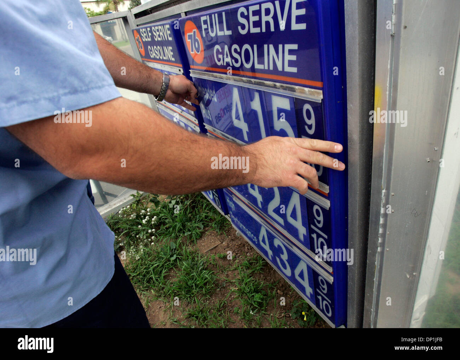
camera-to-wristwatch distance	0.95 m
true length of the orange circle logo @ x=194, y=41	0.10 m
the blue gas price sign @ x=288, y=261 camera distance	0.87 m
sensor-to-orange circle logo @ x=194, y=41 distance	0.88 m
